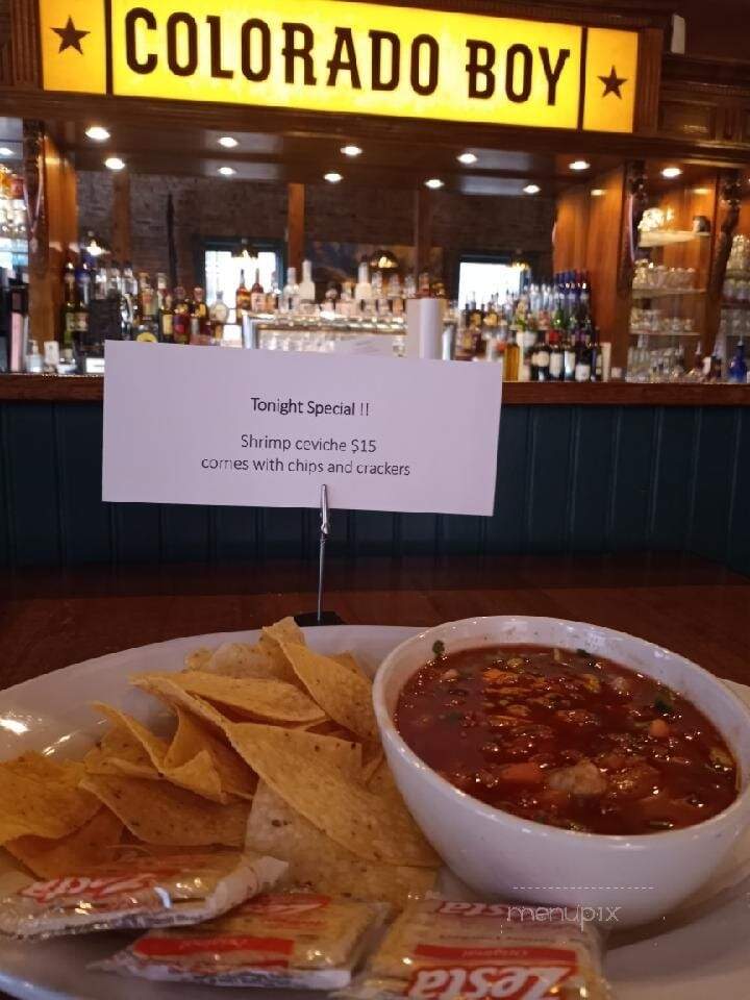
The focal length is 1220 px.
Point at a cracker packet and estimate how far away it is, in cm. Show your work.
Pixel: (260, 944)
Opposite edges: (90, 967), (377, 929)
Span in pixels = √((377 − 90)² + (967 − 929)²) = 290 px
Physical span ≈ 8.5 cm
Depth = focal length × physical span / span in pixels = 1220 × 8.5 / 290 = 35.8 cm
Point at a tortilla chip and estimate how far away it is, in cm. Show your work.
Pixel: (333, 797)
Opposite edges: (229, 726), (435, 866)
Span in pixels = √((435 − 229)² + (866 − 726)²) = 249 px
Physical span ≈ 8.7 cm
Depth = focal length × physical span / span in pixels = 1220 × 8.7 / 249 = 42.6 cm
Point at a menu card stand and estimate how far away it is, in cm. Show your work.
Pixel: (321, 572)
Opposite edges: (318, 624), (325, 484)
Span in pixels = √((325 − 318)² + (624 − 484)²) = 140 px
Physical span ≈ 6.7 cm
Depth = focal length × physical span / span in pixels = 1220 × 6.7 / 140 = 58.4 cm
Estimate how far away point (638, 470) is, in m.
0.809
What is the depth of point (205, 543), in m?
0.752
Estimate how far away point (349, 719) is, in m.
0.473
